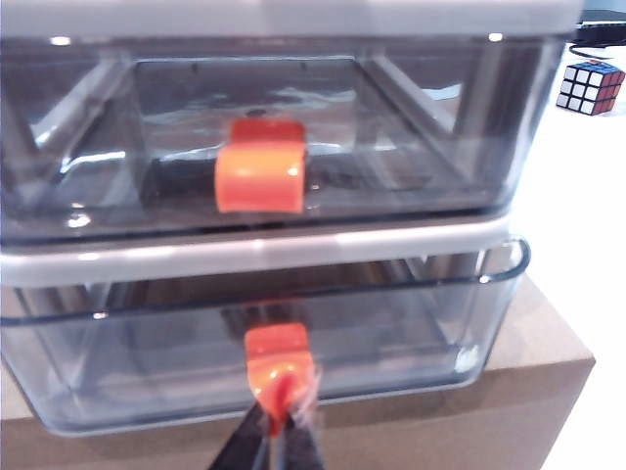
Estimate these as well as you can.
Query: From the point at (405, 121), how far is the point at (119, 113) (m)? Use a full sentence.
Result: Taking depth into account, the point at (405, 121) and the point at (119, 113) are 0.071 meters apart.
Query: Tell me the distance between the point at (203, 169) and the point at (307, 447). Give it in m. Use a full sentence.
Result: Taking depth into account, the point at (203, 169) and the point at (307, 447) are 0.068 meters apart.
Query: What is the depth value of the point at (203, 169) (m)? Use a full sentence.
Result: From the viewpoint of this photo, the point at (203, 169) is 0.111 meters away.
